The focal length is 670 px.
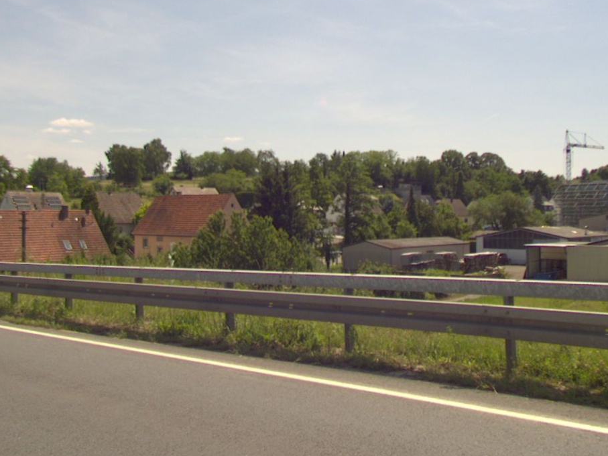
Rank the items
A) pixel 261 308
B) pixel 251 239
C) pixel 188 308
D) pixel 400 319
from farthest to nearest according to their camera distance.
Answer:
pixel 251 239
pixel 188 308
pixel 261 308
pixel 400 319

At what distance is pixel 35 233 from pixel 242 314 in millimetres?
71515

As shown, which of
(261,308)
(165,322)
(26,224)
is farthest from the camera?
(26,224)

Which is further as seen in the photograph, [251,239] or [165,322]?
[251,239]

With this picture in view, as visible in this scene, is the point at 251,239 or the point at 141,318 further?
the point at 251,239

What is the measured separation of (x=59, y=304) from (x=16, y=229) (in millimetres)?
66027

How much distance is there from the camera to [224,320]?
369 inches

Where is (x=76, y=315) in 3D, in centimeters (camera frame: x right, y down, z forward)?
(-387, 144, 1131)

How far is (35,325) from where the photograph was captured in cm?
1093

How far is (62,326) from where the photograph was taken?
35.8ft

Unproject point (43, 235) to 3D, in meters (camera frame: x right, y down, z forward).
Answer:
(-29.24, 0.84, 74.60)

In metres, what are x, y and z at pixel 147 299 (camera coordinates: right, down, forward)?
(-2.30, 1.01, 9.77)

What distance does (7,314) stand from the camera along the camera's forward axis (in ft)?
40.5

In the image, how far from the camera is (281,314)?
323 inches

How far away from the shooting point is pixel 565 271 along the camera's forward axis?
79.9 m

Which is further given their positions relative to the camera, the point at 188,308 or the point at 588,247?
the point at 588,247

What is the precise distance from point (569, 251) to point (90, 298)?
7359 centimetres

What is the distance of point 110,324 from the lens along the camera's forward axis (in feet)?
35.0

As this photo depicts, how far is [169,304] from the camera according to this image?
9482 mm

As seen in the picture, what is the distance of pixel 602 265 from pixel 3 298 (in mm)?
72202

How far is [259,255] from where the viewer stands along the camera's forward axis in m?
53.7

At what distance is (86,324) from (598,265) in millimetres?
72973

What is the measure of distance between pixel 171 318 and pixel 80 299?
182 centimetres
